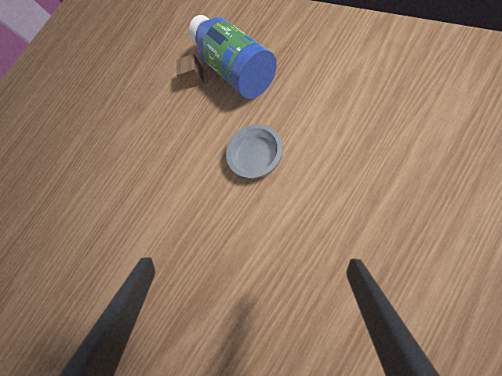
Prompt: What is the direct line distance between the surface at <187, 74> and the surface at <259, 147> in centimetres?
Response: 13 cm.

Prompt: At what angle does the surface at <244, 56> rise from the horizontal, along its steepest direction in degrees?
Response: 9 degrees.

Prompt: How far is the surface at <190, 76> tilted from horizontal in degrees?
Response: 90 degrees.

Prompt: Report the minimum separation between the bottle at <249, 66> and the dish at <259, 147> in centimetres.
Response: 3 cm.

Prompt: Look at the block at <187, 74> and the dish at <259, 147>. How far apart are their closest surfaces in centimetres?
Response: 10 cm.

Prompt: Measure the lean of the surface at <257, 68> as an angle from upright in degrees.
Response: 0 degrees.

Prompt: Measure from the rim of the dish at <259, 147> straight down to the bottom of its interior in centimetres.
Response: 1 cm.

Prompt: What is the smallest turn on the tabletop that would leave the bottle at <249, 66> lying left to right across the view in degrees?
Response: 51 degrees.

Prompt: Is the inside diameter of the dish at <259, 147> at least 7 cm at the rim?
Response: No.

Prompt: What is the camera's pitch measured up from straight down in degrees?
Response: 23 degrees.

